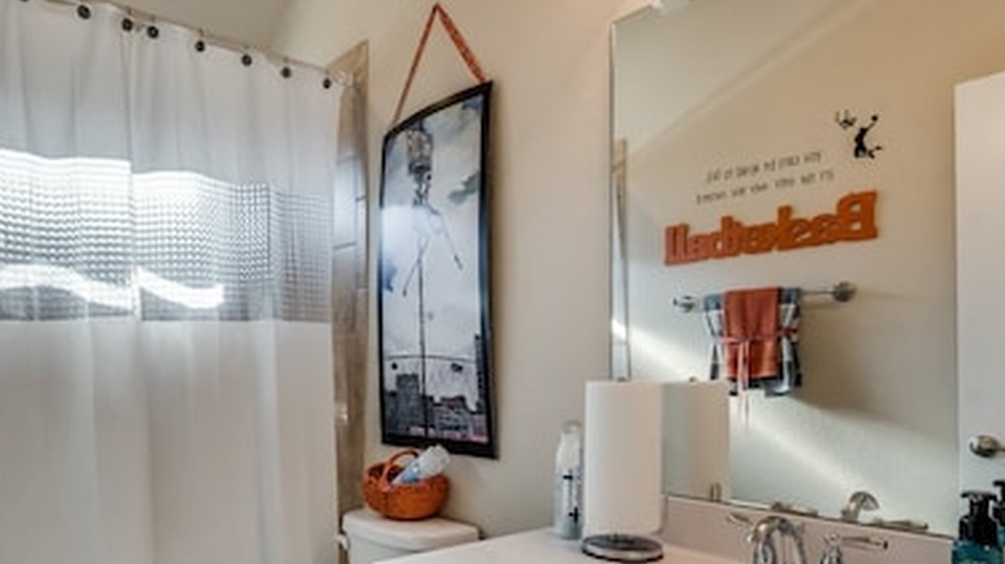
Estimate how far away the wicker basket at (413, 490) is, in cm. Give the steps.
Edge pixels: (361, 486), (450, 486)
Physical size ≈ 23.9 cm
Apparent size = 450 - 361 = 89 px
Focal length ≈ 680 px
Depth = focal length * physical size / apparent size = 680 * 23.9 / 89 = 182.6 cm
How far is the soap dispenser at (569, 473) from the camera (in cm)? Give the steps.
Edge pixels: (569, 421), (566, 539)
Physical size ≈ 23.5 cm
Apparent size = sqrt((569 - 566)^2 + (539 - 421)^2) = 118 px
Depth = focal length * physical size / apparent size = 680 * 23.5 / 118 = 135.4 cm
